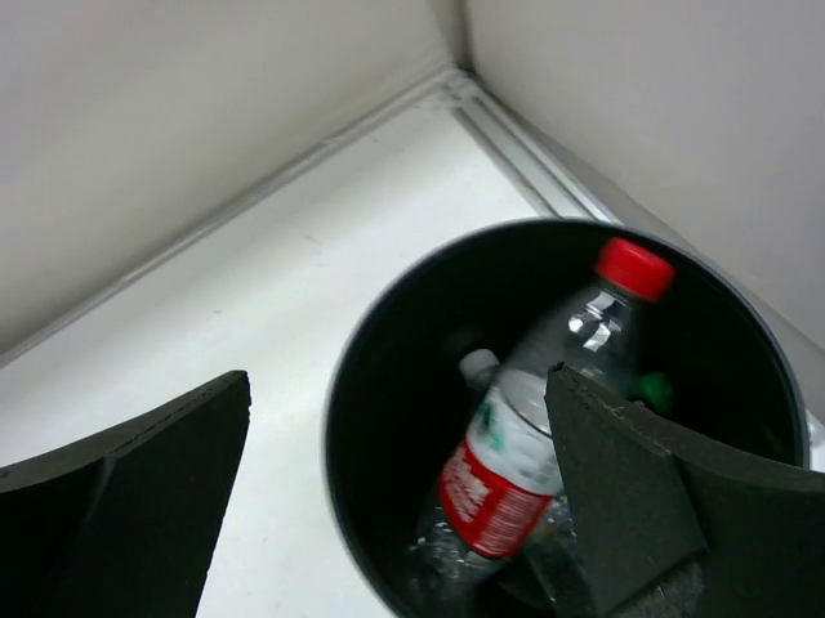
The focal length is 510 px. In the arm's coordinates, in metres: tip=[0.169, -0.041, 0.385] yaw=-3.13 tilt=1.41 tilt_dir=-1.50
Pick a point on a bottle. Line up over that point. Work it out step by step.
Bottle: at (499, 479)
Where the gripper would land: (501, 482)
Error right in the picture ≈ -0.001 m
Error up in the picture ≈ 0.001 m
Picture right, in the arm's axes = (cos(yaw), sin(yaw)) = (cos(-3.13), sin(-3.13)) = (-1.000, -0.012)
Picture up, in the arm's axes = (-sin(yaw), cos(yaw)) = (0.012, -1.000)
Move = error right · picture right + error up · picture up = -0.001 · (-1.000, -0.012) + 0.001 · (0.012, -1.000) = (0.001, -0.001) m
Target = tip + move = (0.169, -0.041) + (0.001, -0.001) = (0.170, -0.042) m
Length of the move = √(0.001² + (-0.001)²) = 0.001 m
Lined up already (within 0.02 m)? 0.001 < 0.02, so yes
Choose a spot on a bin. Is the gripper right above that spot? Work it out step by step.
Bin: at (400, 398)
Where the gripper would land: (501, 482)
Error right in the picture ≈ -0.066 m
Error up in the picture ≈ 0.064 m
Picture right, in the arm's axes = (cos(yaw), sin(yaw)) = (cos(-3.13), sin(-3.13)) = (-1.000, -0.012)
Picture up, in the arm's axes = (-sin(yaw), cos(yaw)) = (0.012, -1.000)
Move = error right · picture right + error up · picture up = -0.066 · (-1.000, -0.012) + 0.064 · (0.012, -1.000) = (0.067, -0.063) m
Target = tip + move = (0.169, -0.041) + (0.067, -0.063) = (0.236, -0.104) m
Length of the move = √(0.067² + (-0.063)²) = 0.092 m
Lined up (within 0.02 m)? 0.092 ≥ 0.02, so no
